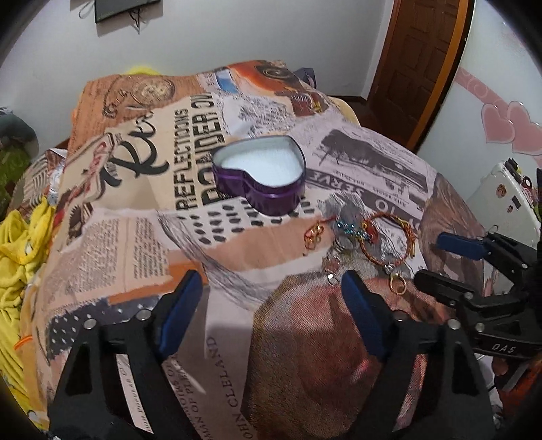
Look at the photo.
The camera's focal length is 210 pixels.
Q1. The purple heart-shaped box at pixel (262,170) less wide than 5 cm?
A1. no

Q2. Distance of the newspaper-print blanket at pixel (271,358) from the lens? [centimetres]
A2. roughly 10.8 cm

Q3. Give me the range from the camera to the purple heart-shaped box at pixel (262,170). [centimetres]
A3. roughly 21.3 cm

